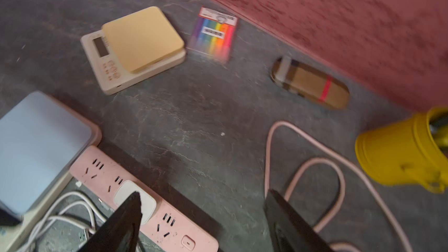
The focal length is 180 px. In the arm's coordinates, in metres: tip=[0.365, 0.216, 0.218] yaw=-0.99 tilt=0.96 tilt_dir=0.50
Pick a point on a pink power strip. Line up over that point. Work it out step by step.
Pink power strip: pixel (190, 245)
Going straight down, the gripper lands at: (188, 204)
Error right in the image ≈ 0.005 m
Error up in the image ≈ -0.044 m
Image right, in the arm's axes = (cos(yaw), sin(yaw)) = (cos(-0.99), sin(-0.99)) = (0.549, -0.836)
Image up, in the arm's axes = (-sin(yaw), cos(yaw)) = (0.836, 0.549)
Move = error right × image right + error up × image up = 0.005 × (0.549, -0.836) + (-0.044) × (0.836, 0.549) = (-0.034, -0.028) m
Target = tip + move = (0.365, 0.216) + (-0.034, -0.028) = (0.331, 0.188) m
Distance to move = √((-0.034)² + (-0.028)²) = 0.044 m
Lined up to begin with (within 0.02 m)? 0.044 ≥ 0.02, so no
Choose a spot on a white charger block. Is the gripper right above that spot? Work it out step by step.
White charger block: pixel (146, 203)
Going straight down, the gripper lands at: (188, 204)
Error right in the image ≈ -0.048 m
Error up in the image ≈ -0.001 m
Image right, in the arm's axes = (cos(yaw), sin(yaw)) = (cos(-0.99), sin(-0.99)) = (0.549, -0.836)
Image up, in the arm's axes = (-sin(yaw), cos(yaw)) = (0.836, 0.549)
Move = error right × image right + error up × image up = -0.048 × (0.549, -0.836) + (-0.001) × (0.836, 0.549) = (-0.027, 0.040) m
Target = tip + move = (0.365, 0.216) + (-0.027, 0.040) = (0.338, 0.256) m
Distance to move = √((-0.027)² + 0.040²) = 0.048 m
Lined up (within 0.02 m)? 0.048 ≥ 0.02, so no
